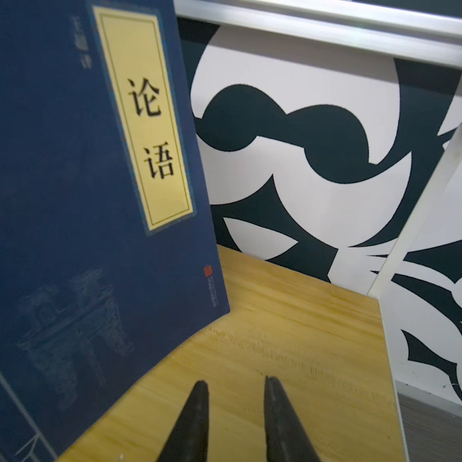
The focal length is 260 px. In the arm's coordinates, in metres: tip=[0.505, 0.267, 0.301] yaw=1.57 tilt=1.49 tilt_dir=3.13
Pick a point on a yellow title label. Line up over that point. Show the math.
Yellow title label: pixel (146, 123)
Spot straight below the gripper: below the picture
Gap right in the picture ≈ -0.060 m
Gap up in the picture ≈ 0.092 m
Picture right, in the arm's axes = (cos(yaw), sin(yaw)) = (cos(1.57), sin(1.57)) = (0.001, 1.000)
Picture up, in the arm's axes = (-sin(yaw), cos(yaw)) = (-1.000, 0.001)
Move = gap right * picture right + gap up * picture up = -0.060 * (0.001, 1.000) + 0.092 * (-1.000, 0.001) = (-0.092, -0.060) m
Goal = tip + move = (0.505, 0.267) + (-0.092, -0.060) = (0.413, 0.207) m
Distance to move = sqrt((-0.092)^2 + (-0.060)^2) = 0.110 m
Lined up to begin with (within 0.02 m)? 0.110 >= 0.02, so no
